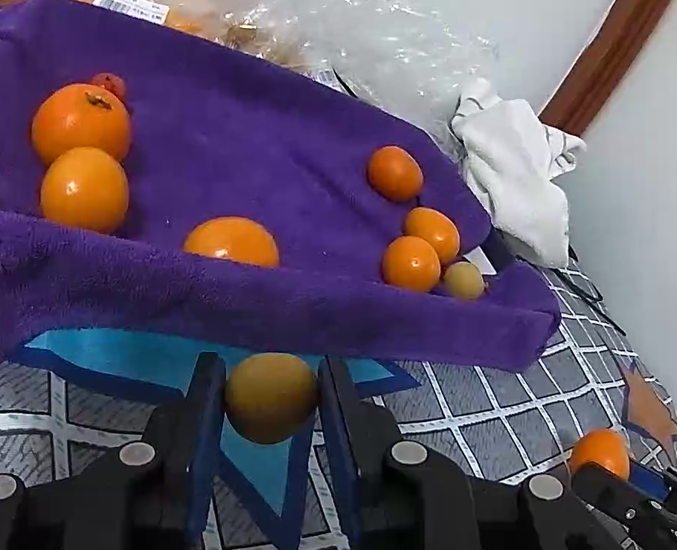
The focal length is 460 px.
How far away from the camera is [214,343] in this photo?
0.511ft

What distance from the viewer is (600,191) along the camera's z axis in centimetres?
63.1

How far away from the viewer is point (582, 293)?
475 mm

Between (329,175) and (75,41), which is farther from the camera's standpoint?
(329,175)

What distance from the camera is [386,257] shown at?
0.791 ft

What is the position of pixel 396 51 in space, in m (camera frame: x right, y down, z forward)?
(0.064, -0.223, 0.422)

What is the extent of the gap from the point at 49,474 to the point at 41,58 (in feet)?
0.65

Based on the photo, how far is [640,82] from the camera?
1.849 feet

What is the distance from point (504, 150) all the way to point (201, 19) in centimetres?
30.8

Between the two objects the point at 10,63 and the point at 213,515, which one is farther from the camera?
the point at 10,63

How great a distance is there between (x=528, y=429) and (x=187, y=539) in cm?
22.3

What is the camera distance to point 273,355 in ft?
0.38

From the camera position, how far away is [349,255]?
0.24 meters

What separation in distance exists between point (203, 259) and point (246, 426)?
53 mm

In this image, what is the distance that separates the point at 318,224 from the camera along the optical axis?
0.25 metres

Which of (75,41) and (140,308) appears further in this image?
(75,41)

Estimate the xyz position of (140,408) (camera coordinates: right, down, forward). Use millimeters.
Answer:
(-60, 43, 129)
